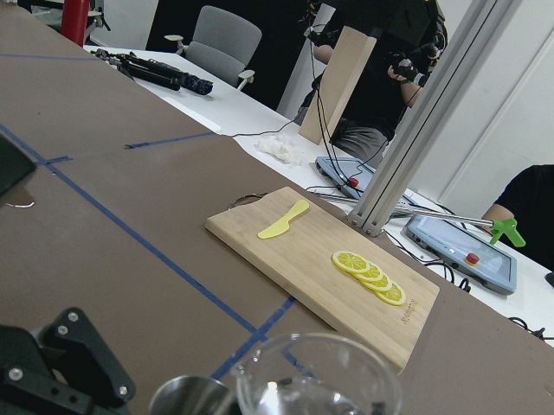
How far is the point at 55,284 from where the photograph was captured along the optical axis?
417 millimetres

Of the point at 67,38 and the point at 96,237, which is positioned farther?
the point at 67,38

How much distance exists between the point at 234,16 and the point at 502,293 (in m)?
2.307

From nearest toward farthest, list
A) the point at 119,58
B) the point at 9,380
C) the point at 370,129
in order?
the point at 9,380 → the point at 119,58 → the point at 370,129

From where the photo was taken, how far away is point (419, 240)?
3.450 ft

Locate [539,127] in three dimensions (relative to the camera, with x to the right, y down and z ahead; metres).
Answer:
(1.444, -0.435, 2.202)

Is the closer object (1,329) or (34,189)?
(1,329)

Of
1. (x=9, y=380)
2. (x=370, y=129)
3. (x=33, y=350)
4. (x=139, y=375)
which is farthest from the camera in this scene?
(x=370, y=129)

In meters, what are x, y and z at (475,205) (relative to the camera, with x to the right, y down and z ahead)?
(1.217, -0.005, 2.466)

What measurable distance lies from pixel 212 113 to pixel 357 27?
542 millimetres

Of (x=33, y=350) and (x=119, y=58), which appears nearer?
(x=33, y=350)

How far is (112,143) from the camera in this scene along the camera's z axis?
2.312ft

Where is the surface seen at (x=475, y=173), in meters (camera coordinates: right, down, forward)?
(1.193, -0.198, 2.415)

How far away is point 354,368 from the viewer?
35.0 cm

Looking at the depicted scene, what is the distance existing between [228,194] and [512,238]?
0.938 metres

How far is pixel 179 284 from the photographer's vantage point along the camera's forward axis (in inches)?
19.03

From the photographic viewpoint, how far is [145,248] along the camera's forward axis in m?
0.514

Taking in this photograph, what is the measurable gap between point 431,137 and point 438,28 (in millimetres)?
729

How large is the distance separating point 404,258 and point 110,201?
0.511 meters

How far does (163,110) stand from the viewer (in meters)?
0.912

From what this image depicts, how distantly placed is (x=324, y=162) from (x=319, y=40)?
0.513 metres

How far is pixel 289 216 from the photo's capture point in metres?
0.672

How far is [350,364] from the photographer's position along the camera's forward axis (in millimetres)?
351
